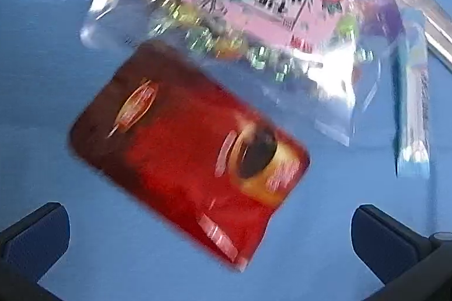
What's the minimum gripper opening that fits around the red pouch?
0.074 m.
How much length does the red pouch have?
0.110 m.
